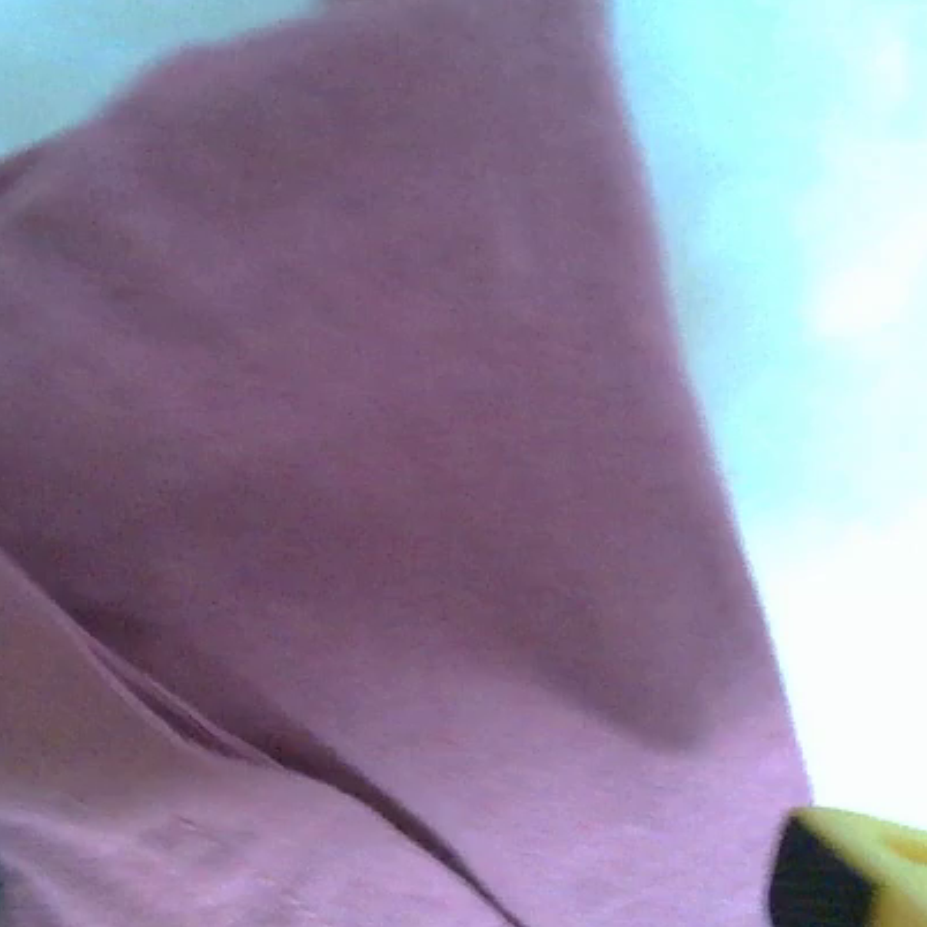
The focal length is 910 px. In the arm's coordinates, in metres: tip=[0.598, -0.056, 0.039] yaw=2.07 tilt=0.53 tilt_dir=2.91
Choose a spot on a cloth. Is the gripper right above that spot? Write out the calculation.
Cloth: at (222, 494)
Where the gripper would land: (333, 799)
Offset right in the image ≈ -0.013 m
Offset up in the image ≈ 0.035 m
Image right, in the arm's axes = (cos(yaw), sin(yaw)) = (cos(2.07), sin(2.07)) = (-0.479, 0.878)
Image up, in the arm's axes = (-sin(yaw), cos(yaw)) = (-0.878, -0.479)
Move = offset right * image right + offset up * image up = -0.013 * (-0.479, 0.878) + 0.035 * (-0.878, -0.479) = (-0.025, -0.028) m
Goal = tip + move = (0.598, -0.056) + (-0.025, -0.028) = (0.573, -0.084) m
Length of the move = sqrt((-0.025)^2 + (-0.028)^2) = 0.038 m
Lined up (within 0.02 m)? 0.038 >= 0.02, so no
